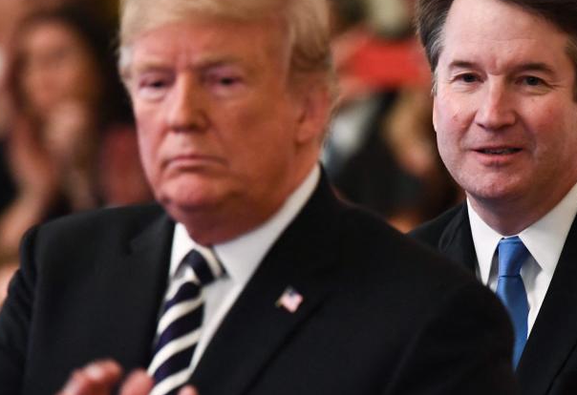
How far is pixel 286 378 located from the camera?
16.2ft

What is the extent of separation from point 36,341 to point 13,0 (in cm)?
1102

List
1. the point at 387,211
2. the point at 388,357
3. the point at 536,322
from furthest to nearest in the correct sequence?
1. the point at 387,211
2. the point at 536,322
3. the point at 388,357

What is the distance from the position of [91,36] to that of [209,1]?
9.20 metres

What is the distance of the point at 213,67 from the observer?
16.4ft

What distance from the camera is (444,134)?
591 centimetres

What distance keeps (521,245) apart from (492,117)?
33 centimetres

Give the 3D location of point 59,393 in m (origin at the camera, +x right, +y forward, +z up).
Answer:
(-0.35, 5.04, -0.30)

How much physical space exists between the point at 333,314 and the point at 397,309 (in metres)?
0.14

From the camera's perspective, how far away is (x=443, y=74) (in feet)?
19.4

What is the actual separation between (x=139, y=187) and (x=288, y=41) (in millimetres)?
8766

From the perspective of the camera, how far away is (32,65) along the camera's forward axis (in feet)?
47.0

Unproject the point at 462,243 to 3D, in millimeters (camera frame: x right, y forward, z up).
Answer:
(329, 6134, -87)

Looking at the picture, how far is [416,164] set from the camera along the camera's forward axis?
43.3ft

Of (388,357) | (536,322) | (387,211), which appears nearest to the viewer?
(388,357)

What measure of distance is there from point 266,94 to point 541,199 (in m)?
1.00

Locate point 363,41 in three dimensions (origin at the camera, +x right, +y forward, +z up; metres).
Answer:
(0.34, 14.78, 0.71)

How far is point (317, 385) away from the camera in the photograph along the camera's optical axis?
16.0ft

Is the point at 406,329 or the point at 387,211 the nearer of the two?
the point at 406,329

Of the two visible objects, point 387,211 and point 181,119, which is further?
point 387,211

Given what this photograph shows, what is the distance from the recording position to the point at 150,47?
16.4ft

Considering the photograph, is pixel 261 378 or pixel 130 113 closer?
pixel 261 378

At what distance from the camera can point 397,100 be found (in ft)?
45.4
